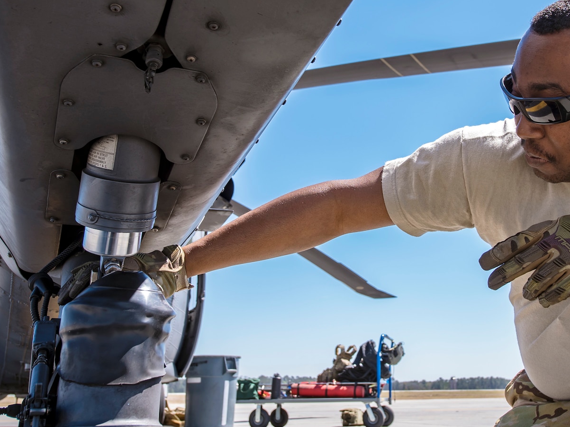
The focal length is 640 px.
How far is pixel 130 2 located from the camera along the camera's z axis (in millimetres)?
1230

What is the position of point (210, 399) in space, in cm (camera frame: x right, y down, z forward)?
(-86, 216, 763)

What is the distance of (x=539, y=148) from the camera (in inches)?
66.1

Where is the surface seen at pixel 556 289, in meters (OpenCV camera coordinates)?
(0.62, 0.18, 1.43)

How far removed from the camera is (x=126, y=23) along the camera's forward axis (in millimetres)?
1285

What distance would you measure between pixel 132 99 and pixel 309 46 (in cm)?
44

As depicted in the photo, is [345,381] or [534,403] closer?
[534,403]

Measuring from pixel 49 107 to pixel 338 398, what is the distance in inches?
338

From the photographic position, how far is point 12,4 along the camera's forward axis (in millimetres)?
1203

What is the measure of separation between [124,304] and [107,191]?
0.30 meters

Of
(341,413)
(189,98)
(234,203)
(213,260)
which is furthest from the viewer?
(341,413)

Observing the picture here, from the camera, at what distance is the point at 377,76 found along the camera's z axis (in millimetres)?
3510

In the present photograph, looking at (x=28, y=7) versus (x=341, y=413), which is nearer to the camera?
(x=28, y=7)

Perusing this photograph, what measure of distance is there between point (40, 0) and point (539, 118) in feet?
3.94

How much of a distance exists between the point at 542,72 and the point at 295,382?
30.3ft

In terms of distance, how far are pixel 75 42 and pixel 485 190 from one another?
1.21 meters

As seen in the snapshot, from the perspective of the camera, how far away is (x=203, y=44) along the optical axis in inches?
52.5

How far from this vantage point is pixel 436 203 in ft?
6.23

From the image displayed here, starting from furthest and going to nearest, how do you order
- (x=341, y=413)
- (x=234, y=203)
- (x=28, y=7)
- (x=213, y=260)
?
(x=341, y=413), (x=234, y=203), (x=213, y=260), (x=28, y=7)

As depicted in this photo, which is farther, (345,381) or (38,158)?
(345,381)

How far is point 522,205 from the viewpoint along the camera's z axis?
1.84 metres

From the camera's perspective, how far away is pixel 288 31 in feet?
4.22

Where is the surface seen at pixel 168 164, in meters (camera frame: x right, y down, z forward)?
(-0.31, -0.13, 1.73)
